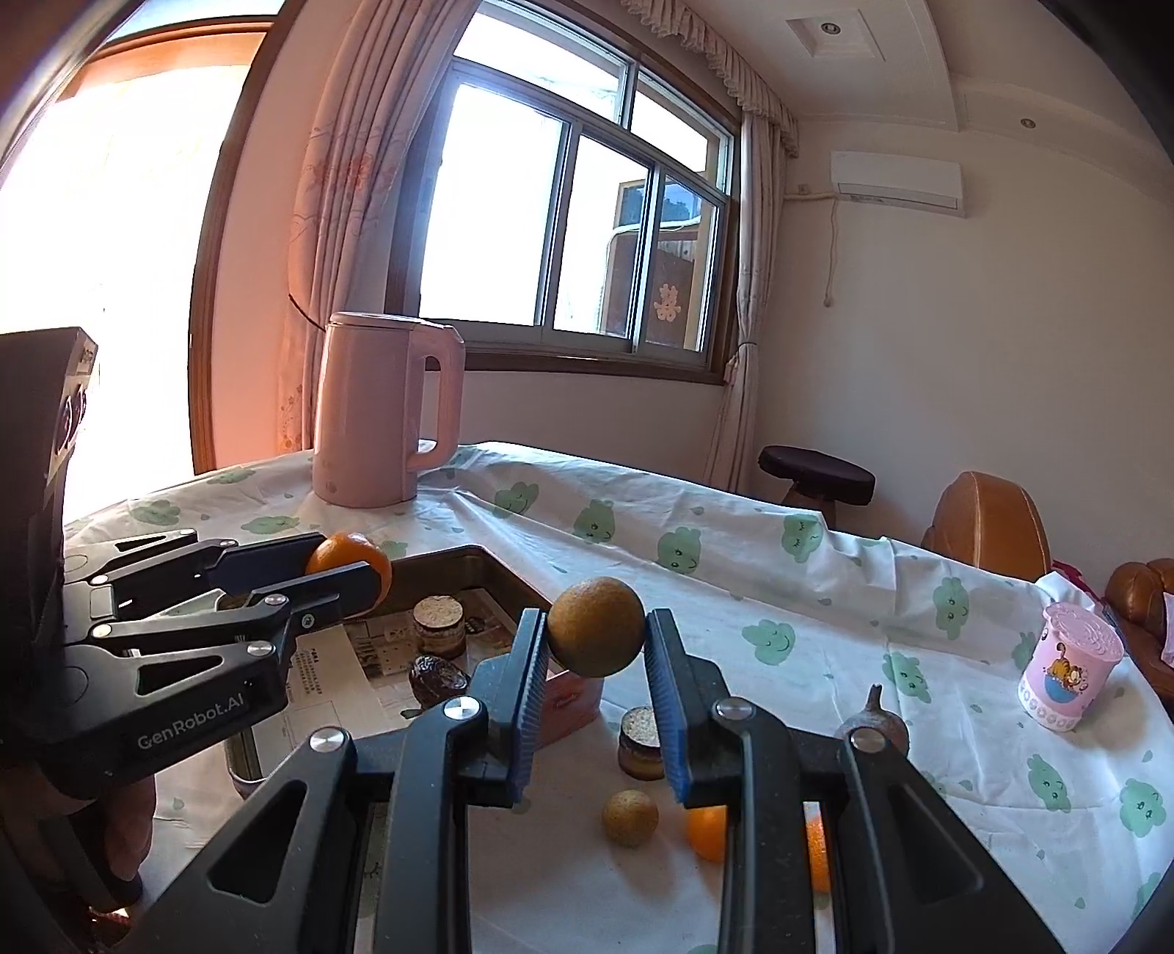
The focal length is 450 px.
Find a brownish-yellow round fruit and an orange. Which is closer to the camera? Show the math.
Brownish-yellow round fruit: at (596, 626), depth: about 10.8 cm
Orange: at (345, 555), depth: about 15.8 cm
Comparison: 10.8 < 15.8
Answer: brownish-yellow round fruit
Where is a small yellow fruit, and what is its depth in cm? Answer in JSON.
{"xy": [629, 817], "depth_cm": 15.9}
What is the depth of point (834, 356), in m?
2.13
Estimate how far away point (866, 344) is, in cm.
199.5
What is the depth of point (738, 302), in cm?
210.9
